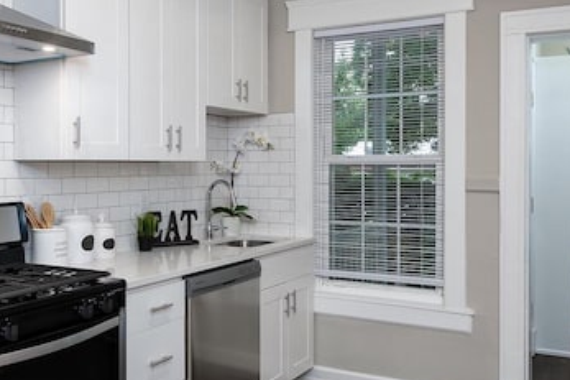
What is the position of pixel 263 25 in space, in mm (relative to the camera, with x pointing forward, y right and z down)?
(4023, -140, -1065)

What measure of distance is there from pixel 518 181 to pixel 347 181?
3.40 ft

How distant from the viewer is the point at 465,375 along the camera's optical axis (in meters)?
3.62

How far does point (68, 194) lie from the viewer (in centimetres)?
302

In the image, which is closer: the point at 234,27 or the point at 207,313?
the point at 207,313

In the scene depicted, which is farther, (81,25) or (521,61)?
(521,61)

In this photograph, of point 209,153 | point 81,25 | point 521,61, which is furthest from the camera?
point 209,153

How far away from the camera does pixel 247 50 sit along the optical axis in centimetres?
384

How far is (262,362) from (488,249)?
1.40 m

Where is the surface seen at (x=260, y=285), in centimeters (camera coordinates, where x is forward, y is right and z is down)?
(338, -13, 51)

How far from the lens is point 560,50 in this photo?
198 inches

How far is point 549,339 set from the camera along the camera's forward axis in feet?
15.4

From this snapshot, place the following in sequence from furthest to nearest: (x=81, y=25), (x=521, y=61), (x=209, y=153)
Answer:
(x=209, y=153)
(x=521, y=61)
(x=81, y=25)

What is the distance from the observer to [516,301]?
11.4 feet

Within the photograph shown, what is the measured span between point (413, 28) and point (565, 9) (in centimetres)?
85

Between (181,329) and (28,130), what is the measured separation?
3.60ft

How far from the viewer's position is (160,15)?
3.08 m

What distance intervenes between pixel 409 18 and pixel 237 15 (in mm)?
1027

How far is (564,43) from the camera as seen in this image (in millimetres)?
4772

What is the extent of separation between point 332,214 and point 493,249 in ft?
3.34

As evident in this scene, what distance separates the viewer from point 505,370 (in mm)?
3510

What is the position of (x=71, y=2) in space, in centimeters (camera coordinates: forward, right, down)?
(258, -89, -78)

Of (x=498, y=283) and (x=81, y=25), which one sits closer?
(x=81, y=25)
